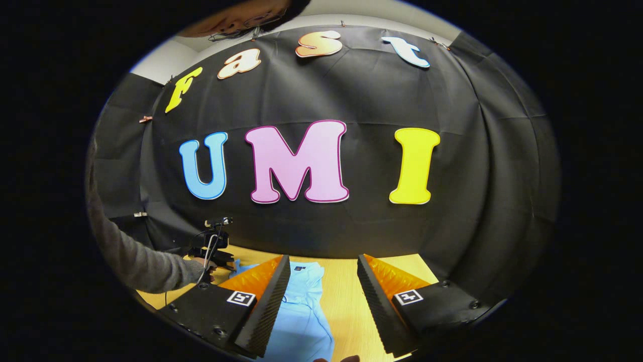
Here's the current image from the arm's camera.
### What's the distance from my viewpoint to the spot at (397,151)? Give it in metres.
Around 0.456 m.

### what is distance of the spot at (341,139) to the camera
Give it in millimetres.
Around 465 mm.

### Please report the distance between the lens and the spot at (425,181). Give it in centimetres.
Around 46.9 cm.

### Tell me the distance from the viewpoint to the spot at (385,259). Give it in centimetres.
Around 59.7 cm.

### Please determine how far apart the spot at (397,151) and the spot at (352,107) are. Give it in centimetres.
Around 21.1 cm.

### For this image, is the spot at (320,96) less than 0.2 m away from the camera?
No.

